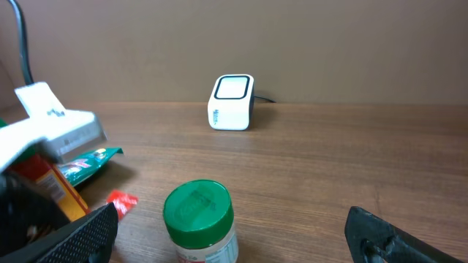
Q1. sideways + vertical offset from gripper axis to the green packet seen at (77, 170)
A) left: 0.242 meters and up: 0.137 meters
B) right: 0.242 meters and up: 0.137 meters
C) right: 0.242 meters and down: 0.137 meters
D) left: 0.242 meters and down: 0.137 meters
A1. D

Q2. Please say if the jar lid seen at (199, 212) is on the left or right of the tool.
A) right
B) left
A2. B

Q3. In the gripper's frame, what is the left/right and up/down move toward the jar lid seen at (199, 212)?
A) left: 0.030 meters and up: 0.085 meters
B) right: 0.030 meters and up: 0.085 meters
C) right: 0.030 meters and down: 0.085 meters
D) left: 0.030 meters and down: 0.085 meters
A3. D

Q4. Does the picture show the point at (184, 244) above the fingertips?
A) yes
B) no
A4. B

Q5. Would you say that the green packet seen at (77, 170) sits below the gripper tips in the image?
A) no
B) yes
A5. A

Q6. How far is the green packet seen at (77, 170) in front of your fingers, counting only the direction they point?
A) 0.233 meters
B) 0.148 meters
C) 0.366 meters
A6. A

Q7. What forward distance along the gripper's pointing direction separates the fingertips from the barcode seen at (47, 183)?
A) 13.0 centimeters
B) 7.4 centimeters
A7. A

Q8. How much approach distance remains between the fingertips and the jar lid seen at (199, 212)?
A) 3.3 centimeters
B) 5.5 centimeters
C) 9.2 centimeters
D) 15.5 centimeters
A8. C

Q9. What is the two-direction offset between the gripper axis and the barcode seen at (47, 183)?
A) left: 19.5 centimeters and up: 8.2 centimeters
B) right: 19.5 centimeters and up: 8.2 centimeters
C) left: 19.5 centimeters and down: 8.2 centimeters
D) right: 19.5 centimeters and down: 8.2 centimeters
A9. C

